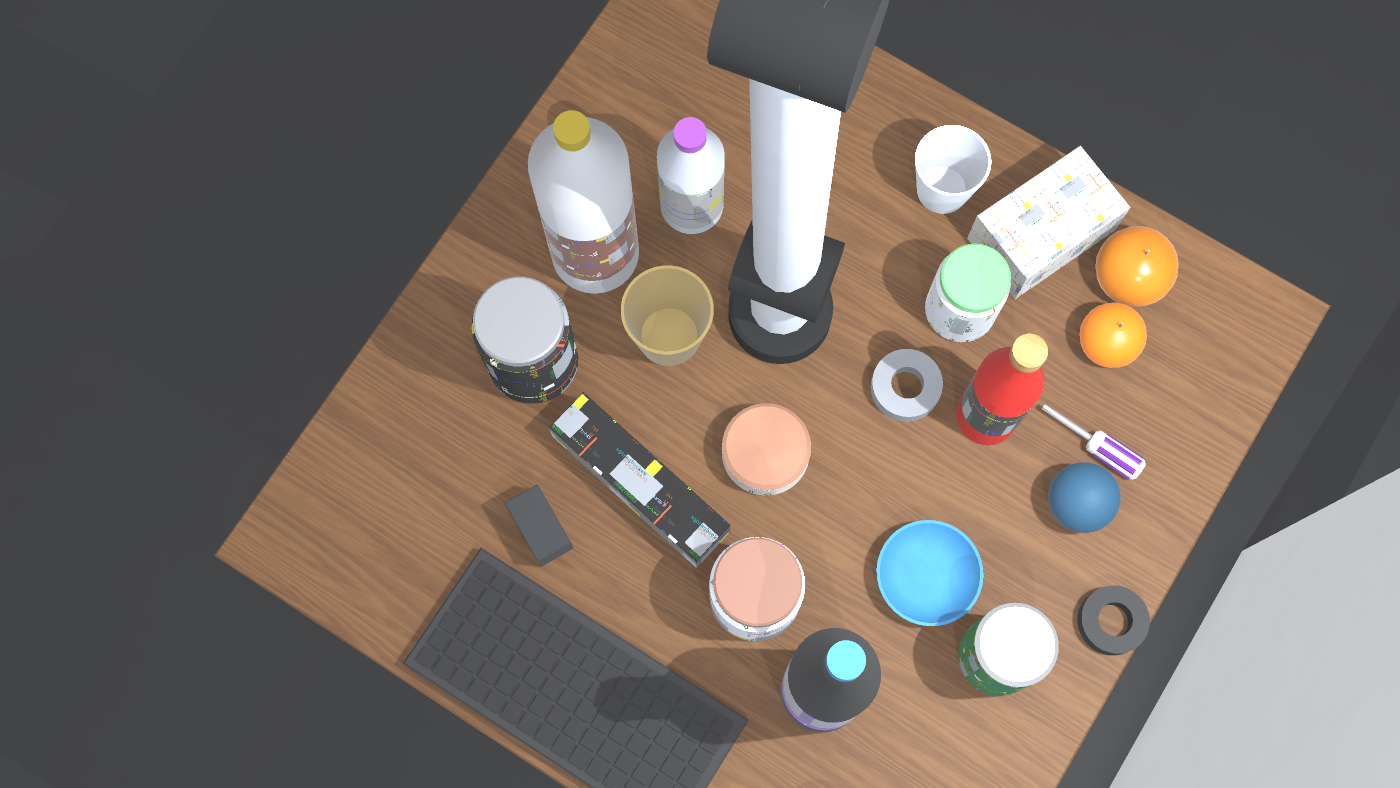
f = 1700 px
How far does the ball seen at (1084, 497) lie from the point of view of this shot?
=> Somewhere near 5.2 ft.
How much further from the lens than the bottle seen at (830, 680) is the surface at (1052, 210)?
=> Looks like 1.0 ft.
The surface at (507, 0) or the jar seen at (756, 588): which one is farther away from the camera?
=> The surface at (507, 0) is the more distant one.
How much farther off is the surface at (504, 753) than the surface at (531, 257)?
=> Roughly 2.5 ft.
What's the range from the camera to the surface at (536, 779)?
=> I'd say 8.1 ft.
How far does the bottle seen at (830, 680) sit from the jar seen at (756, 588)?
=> roughly 0.6 ft
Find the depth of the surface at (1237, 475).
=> Its depth is about 8.4 ft.
